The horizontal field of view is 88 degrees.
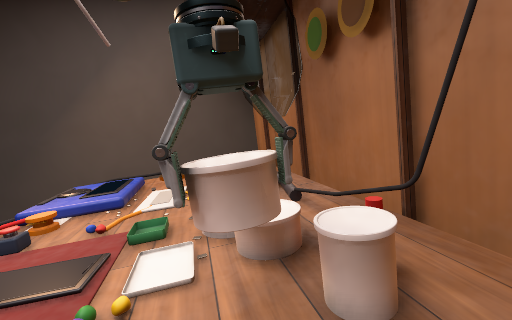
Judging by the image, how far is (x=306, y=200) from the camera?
935 mm

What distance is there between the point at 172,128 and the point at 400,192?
730 mm

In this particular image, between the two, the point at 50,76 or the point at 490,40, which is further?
the point at 50,76

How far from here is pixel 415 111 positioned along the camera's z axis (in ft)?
2.315

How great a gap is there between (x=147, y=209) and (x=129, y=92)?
1.843m

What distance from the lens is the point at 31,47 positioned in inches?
90.04

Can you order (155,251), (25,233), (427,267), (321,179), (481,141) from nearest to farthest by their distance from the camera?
1. (427,267)
2. (481,141)
3. (155,251)
4. (25,233)
5. (321,179)

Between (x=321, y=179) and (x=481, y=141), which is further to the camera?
(x=321, y=179)

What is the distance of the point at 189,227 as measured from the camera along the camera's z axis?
2.667ft

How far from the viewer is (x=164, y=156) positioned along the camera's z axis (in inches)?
12.67

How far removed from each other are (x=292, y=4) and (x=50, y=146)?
237.4 centimetres

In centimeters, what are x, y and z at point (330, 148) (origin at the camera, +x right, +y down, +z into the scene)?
(32.7, -5.0, 117.3)

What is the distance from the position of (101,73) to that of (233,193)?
2637 millimetres

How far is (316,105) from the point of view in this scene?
1.239 meters

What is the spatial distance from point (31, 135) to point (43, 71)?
56.9 cm

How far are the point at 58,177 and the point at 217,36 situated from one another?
2.804 metres

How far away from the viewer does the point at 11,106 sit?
7.527 ft

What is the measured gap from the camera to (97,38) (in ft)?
7.860

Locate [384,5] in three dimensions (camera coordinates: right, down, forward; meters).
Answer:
(0.362, -0.435, 0.754)

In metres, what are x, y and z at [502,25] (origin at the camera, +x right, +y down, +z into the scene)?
(0.452, -0.246, 0.490)

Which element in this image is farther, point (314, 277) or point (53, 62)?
point (53, 62)

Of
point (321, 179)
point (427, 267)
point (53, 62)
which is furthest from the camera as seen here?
point (53, 62)

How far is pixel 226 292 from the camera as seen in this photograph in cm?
46.7
